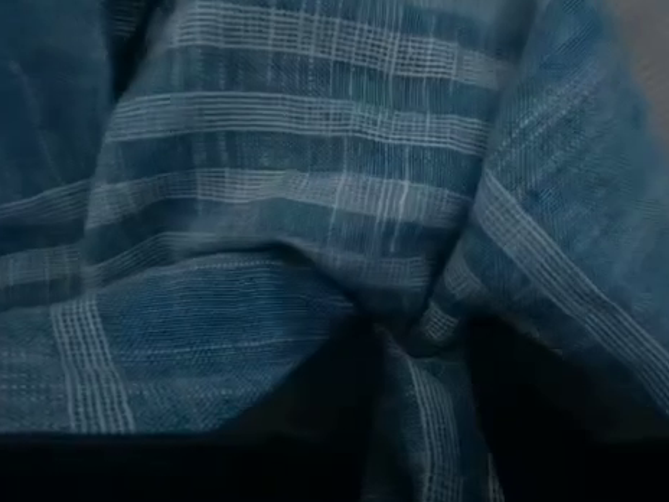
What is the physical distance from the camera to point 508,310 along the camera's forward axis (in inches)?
3.59

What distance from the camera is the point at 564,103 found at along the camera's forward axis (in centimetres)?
9.1

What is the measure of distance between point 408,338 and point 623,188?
0.06m

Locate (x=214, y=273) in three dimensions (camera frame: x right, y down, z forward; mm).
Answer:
(-25, 5, 101)

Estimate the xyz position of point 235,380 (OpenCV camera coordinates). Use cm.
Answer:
(-1.9, 2.6, 9.5)

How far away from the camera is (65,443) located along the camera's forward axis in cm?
3.7

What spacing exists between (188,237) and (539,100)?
8.2 cm

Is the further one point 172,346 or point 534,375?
point 172,346

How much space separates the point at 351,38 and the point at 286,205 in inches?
1.55

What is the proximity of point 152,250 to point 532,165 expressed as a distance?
86 millimetres

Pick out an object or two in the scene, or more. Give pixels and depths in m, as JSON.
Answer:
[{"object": "striped shirt", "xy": [420, 403], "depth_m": 0.088}]

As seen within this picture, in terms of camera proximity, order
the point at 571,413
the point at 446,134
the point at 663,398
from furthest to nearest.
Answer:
the point at 446,134 > the point at 663,398 > the point at 571,413

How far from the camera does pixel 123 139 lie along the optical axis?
0.351 feet

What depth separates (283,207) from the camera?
10.3 centimetres

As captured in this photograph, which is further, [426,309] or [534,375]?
[426,309]

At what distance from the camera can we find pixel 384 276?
99 millimetres

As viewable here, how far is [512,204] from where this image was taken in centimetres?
8.9

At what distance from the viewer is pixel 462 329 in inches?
3.82
